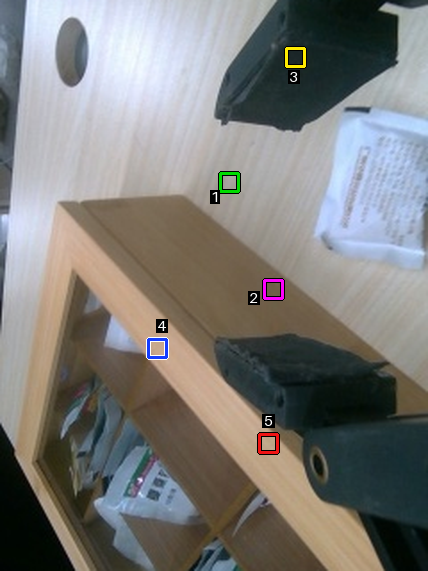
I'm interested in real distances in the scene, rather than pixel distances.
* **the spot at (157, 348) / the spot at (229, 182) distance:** 11 cm.
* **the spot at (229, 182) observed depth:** 22 cm.
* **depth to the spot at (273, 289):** 20 cm.
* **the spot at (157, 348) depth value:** 16 cm.
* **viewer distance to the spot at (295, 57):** 7 cm.
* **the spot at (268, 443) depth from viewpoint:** 13 cm.
